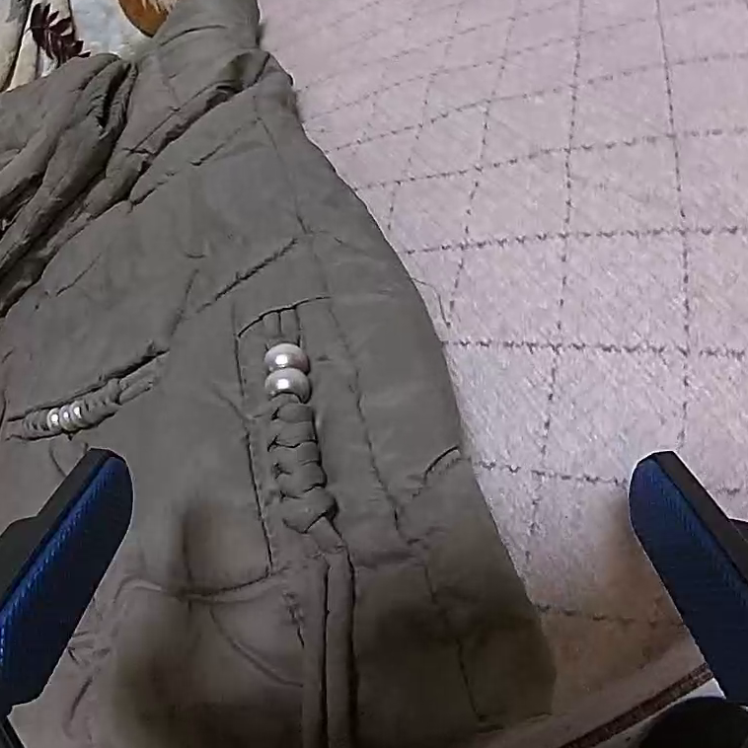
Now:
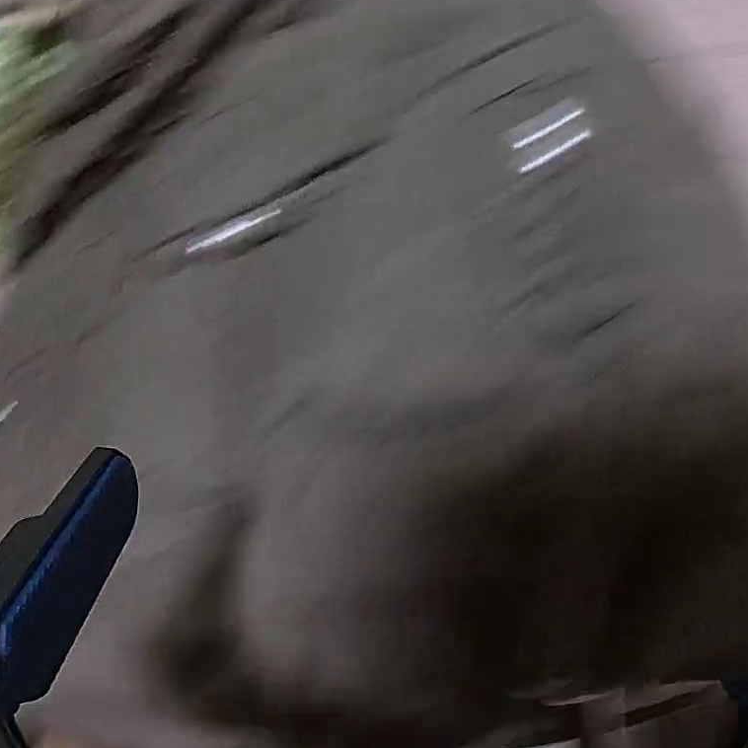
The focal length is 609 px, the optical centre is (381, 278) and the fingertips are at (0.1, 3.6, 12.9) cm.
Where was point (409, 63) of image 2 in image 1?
[215, 257]
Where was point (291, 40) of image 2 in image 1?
[123, 221]
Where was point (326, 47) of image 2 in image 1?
[148, 236]
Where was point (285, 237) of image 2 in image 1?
[110, 422]
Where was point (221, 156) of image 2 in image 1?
[64, 332]
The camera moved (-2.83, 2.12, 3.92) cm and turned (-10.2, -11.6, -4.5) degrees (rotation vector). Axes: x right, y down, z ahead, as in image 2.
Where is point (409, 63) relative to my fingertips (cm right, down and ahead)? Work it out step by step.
In image 1: (215, 257)
Lens distortion: too large to triangulate
Estimated depth ≈ 19.3 cm
Right of the camera ≈ 0.9 cm
Down from the camera ≈ -7.1 cm
Offset = (right, down, depth) − fingertips = (0.9, -7.1, 19.3) − (0.1, 3.6, 12.9) = (0.8, -10.7, 6.4) cm
Would the fingertips close on that exact spot? no
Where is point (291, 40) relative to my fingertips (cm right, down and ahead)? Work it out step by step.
In image 1: (123, 221)
Lens distortion: too large to triangulate
Estimated depth ≈ 28.6 cm
Right of the camera ≈ -4.5 cm
Down from the camera ≈ -11.9 cm
Offset = (right, down, depth) − fingertips = (-4.5, -11.9, 28.6) − (0.1, 3.6, 12.9) = (-4.6, -15.5, 15.7) cm
Would the fingertips close on that exact spot? no
